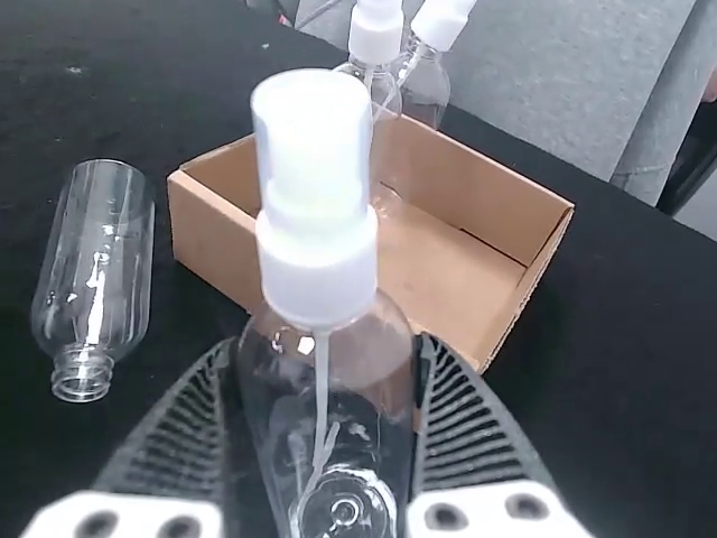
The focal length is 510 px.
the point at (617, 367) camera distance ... 0.27 meters
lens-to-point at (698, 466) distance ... 0.23 meters
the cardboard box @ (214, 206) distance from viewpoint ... 0.21 meters
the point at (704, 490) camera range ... 0.23 meters
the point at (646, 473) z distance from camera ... 0.23 meters
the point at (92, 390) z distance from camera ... 0.18 meters
